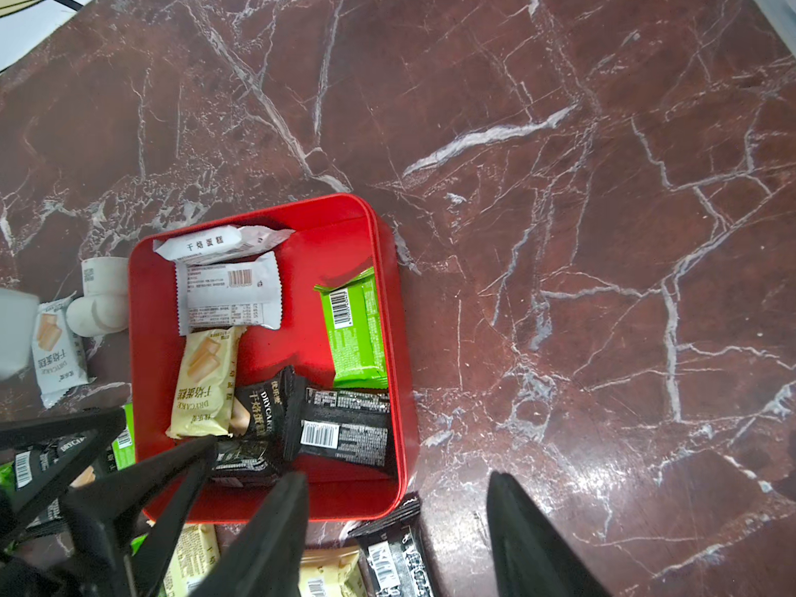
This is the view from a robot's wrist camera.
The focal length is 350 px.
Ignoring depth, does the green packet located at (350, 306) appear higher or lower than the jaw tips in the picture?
higher
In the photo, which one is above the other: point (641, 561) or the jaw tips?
the jaw tips
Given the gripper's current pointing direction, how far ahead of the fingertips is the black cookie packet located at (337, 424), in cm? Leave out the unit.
11.8
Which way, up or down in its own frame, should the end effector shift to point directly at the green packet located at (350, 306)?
down
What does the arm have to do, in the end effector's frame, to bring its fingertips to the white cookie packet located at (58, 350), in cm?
left: 30.9, then down: 9.7, then forward: 19.6
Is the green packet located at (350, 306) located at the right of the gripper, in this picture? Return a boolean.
false
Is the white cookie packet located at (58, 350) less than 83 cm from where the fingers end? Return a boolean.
true
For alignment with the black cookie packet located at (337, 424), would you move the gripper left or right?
left
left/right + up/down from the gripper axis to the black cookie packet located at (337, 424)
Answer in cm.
left: 4.3, then down: 10.0
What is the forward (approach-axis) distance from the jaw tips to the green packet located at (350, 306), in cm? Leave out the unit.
16.2
